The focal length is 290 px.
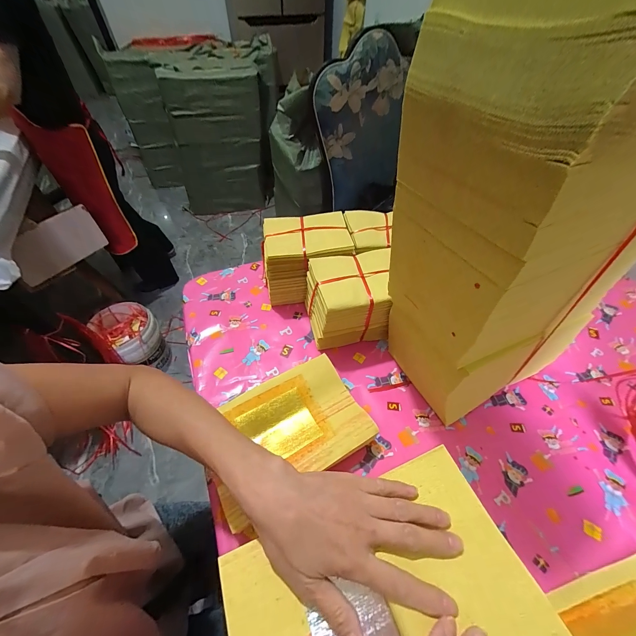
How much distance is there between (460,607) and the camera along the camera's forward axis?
0.745 feet

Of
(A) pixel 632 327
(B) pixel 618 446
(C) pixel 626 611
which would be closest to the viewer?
(C) pixel 626 611

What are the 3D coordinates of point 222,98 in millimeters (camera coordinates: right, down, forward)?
(-529, -1220, 1607)

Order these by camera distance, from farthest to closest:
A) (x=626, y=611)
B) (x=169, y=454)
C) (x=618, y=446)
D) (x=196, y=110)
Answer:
(x=196, y=110) → (x=169, y=454) → (x=618, y=446) → (x=626, y=611)

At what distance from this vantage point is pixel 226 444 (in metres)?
0.275

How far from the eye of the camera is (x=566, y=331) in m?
0.410

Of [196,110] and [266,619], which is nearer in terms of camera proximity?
[266,619]

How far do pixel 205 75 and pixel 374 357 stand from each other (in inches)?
69.88

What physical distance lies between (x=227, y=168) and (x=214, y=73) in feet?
1.588

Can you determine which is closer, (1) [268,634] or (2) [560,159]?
(2) [560,159]

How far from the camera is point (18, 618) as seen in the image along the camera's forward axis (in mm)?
179

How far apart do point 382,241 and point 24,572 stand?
601 millimetres

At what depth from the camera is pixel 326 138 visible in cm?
105.9

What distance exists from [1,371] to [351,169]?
1.232 meters

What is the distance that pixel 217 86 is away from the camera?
1557mm

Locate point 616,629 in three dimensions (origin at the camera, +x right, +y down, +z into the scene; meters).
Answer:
(0.343, 0.358, 0.332)

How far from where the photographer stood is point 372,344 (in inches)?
22.28

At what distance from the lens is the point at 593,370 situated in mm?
536

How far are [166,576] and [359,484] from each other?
0.363 meters

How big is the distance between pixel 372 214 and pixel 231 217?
1.635 meters

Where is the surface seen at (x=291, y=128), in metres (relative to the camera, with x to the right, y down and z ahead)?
(-0.119, -0.851, 1.299)

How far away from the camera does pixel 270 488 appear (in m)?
0.239
